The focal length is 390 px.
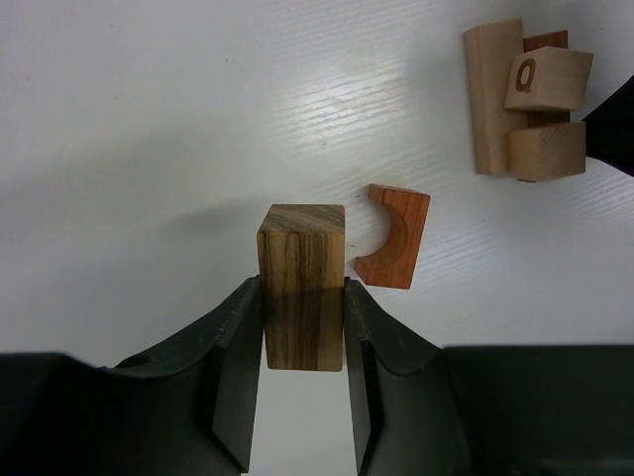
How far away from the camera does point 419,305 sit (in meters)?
0.278

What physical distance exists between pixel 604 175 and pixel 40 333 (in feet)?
1.298

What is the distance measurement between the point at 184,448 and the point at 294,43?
21.7 cm

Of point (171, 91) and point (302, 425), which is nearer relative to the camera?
point (171, 91)

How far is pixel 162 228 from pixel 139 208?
0.058 feet

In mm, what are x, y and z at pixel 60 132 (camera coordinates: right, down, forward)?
(-145, -59, 214)

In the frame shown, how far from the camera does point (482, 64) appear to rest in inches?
9.12

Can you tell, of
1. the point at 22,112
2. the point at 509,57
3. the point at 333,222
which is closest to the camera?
the point at 333,222

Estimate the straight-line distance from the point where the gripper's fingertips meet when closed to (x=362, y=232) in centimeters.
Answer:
11.6

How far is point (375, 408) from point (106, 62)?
0.229 metres

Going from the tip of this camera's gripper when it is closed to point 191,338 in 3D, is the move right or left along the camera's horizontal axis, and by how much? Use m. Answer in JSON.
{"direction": "left", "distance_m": 0.022}

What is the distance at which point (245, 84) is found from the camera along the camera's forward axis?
22.5cm

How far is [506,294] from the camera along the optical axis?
0.944ft

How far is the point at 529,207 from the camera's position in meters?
0.274

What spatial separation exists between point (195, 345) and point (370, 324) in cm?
4.1

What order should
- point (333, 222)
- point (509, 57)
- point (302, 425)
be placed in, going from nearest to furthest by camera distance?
point (333, 222), point (509, 57), point (302, 425)

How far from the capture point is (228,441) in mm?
88

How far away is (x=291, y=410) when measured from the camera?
0.922 ft

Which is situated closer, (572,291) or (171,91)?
(171,91)

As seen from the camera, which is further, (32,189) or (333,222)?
(32,189)

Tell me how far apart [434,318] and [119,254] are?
217 mm

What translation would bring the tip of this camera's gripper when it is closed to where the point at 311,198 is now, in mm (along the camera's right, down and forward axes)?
(1, -44, 98)

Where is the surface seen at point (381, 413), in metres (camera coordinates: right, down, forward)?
(0.010, 0.028, 0.061)

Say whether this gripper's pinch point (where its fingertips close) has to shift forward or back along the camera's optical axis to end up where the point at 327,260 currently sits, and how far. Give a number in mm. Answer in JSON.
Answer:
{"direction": "back", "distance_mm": 18}

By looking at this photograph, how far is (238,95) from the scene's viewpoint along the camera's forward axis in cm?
22.5

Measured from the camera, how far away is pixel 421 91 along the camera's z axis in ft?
0.795

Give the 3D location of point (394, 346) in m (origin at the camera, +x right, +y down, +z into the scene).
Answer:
(0.015, 0.022, 0.080)
